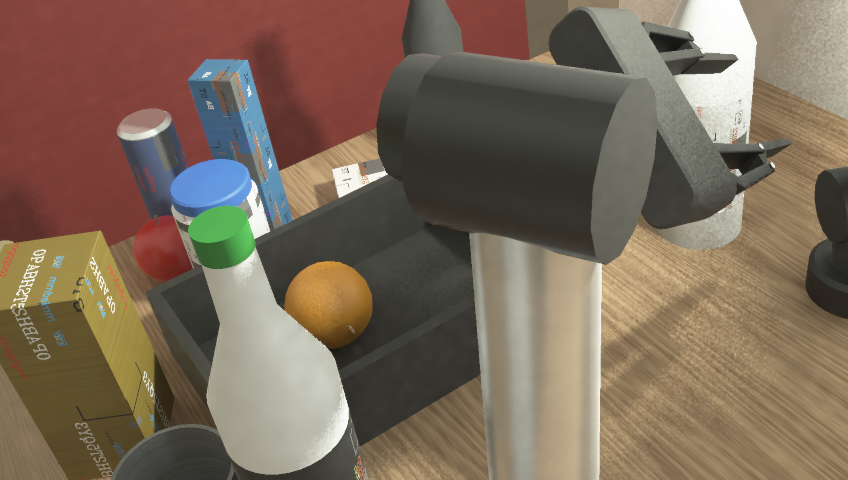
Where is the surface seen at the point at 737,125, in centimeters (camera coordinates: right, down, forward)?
(25.8, -9.4, 79.5)

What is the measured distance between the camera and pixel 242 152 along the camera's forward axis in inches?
34.82

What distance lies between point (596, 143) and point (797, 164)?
2.317 feet

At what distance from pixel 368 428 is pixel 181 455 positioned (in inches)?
5.75

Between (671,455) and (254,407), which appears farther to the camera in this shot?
(671,455)

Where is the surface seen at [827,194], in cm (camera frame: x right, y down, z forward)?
(31.1, -3.5, 74.6)

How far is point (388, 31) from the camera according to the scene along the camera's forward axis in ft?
4.414

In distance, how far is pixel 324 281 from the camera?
791 millimetres

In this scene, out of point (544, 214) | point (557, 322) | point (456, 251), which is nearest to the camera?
point (544, 214)

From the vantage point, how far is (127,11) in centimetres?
113.9

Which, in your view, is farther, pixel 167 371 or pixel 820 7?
pixel 820 7

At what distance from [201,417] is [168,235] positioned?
0.640 feet

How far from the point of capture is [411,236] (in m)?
0.940

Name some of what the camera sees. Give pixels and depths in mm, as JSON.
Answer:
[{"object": "can", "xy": [153, 156], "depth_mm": 918}]

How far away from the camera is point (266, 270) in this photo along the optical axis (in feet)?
2.827

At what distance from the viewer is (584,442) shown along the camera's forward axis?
1.371ft

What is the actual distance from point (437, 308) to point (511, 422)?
1.466 ft

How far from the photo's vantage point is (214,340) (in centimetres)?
86.2
